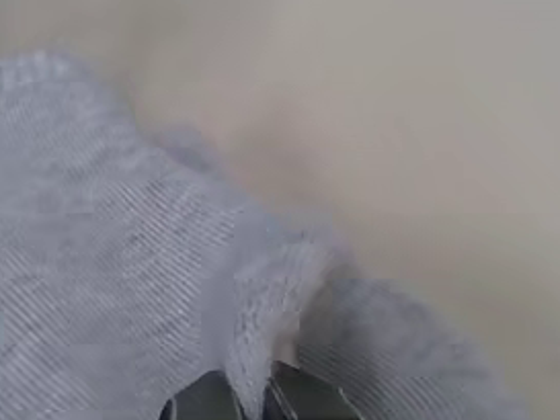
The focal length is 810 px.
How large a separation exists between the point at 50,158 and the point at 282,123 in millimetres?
95

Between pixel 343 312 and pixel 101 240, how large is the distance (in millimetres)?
48

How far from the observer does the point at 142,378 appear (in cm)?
11.9

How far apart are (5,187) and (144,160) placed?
0.032 meters

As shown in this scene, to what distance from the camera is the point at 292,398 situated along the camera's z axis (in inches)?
3.14

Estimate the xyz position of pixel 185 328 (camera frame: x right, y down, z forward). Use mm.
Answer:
(-14, 18, 120)

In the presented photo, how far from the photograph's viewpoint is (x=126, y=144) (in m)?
0.153

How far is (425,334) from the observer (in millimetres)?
121

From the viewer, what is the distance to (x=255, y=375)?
0.280 feet

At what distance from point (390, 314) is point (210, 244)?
0.097ft

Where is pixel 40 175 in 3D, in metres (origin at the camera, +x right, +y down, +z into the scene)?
(-0.047, -0.007, 0.156)

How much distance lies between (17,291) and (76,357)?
0.069 ft

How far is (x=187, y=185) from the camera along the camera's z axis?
141 millimetres

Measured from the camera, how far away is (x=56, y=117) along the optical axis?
165 millimetres

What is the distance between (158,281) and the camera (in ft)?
0.419

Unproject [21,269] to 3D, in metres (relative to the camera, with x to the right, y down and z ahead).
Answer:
(-0.047, 0.011, 0.141)

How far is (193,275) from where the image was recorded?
0.408 ft
